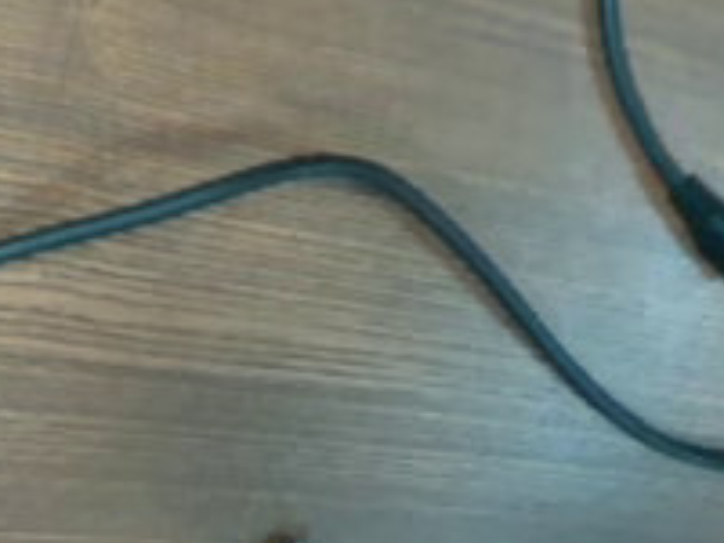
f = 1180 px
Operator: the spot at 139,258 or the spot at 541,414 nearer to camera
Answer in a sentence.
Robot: It looks like the spot at 139,258 is nearer.
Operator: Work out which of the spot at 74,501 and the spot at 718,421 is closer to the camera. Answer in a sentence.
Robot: I'd say the spot at 74,501.
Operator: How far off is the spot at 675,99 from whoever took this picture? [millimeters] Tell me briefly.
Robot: 346 millimeters or so.
